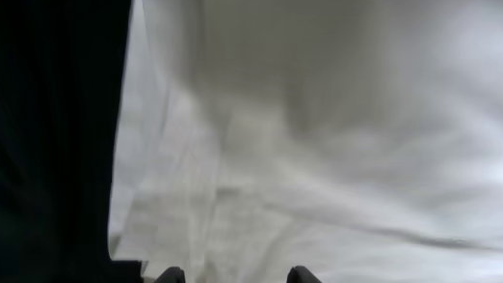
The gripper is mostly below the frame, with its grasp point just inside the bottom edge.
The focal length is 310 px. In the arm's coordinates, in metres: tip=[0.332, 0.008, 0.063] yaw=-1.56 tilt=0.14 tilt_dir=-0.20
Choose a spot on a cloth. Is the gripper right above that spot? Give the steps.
Cloth: at (332, 117)
Spot straight below the gripper: (231, 193)
Error right in the picture ≈ 0.048 m
Error up in the picture ≈ 0.040 m
Picture right, in the arm's axes = (cos(yaw), sin(yaw)) = (cos(-1.56), sin(-1.56)) = (0.011, -1.000)
Picture up, in the arm's axes = (-sin(yaw), cos(yaw)) = (1.000, 0.011)
Move = error right × picture right + error up × picture up = 0.048 × (0.011, -1.000) + 0.040 × (1.000, 0.011) = (0.041, -0.048) m
New position = tip + move = (0.332, 0.008) + (0.041, -0.048) = (0.373, -0.040) m
Length of the move = √(0.041² + (-0.048)²) = 0.063 m
Lined up (within 0.02 m)? 0.063 ≥ 0.02, so no
